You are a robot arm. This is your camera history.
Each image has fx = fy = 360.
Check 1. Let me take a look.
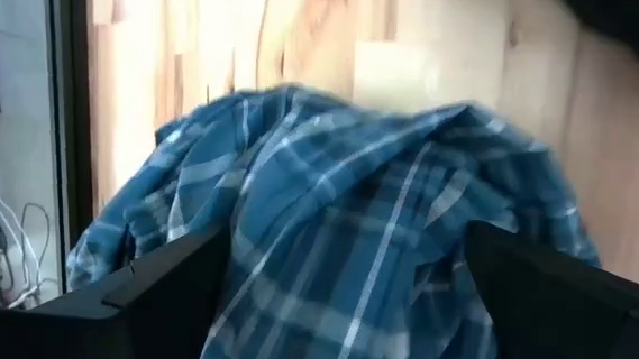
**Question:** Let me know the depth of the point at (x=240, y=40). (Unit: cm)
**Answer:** About 21.7 cm

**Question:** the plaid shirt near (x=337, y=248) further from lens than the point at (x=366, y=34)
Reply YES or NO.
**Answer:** NO

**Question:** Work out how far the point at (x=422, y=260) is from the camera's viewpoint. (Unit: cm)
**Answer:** About 10.3 cm

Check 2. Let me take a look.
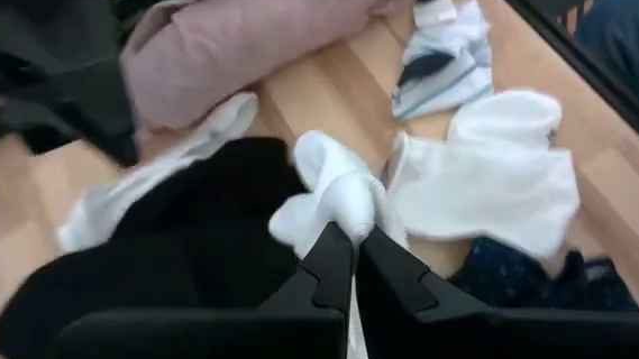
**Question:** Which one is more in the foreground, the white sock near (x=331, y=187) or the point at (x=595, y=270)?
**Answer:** The white sock near (x=331, y=187)

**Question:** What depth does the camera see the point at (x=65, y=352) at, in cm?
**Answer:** About 3.6 cm

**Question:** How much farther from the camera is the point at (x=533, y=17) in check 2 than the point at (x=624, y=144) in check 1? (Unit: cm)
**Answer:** 18.0 cm

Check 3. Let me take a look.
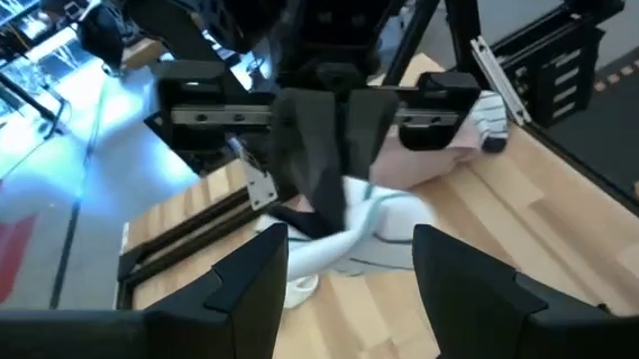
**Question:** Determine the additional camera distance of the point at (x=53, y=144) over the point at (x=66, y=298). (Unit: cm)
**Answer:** About 150.4 cm

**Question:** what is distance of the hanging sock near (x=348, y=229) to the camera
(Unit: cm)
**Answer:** About 15.8 cm

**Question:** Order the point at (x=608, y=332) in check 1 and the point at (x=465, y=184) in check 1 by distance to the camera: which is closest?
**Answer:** The point at (x=608, y=332) in check 1

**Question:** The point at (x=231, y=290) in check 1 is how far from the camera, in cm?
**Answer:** About 9.6 cm

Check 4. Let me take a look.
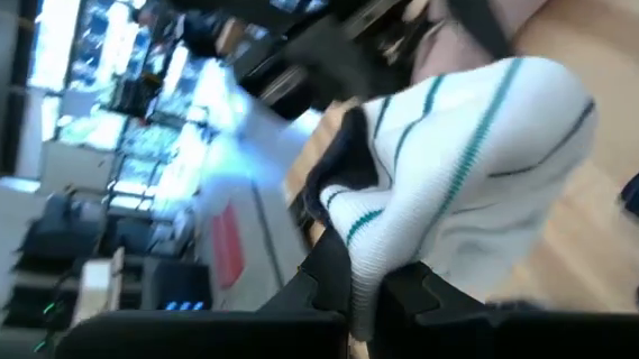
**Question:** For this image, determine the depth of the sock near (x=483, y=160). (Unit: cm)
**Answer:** About 8.1 cm

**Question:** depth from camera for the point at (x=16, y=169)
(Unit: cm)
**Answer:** About 412.0 cm

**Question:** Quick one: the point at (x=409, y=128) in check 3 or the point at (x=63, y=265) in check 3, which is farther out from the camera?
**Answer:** The point at (x=63, y=265) in check 3

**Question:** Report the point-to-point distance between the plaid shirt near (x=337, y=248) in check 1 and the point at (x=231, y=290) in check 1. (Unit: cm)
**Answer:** About 3.0 cm

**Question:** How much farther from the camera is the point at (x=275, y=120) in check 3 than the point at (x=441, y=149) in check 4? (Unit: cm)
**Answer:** 10.8 cm

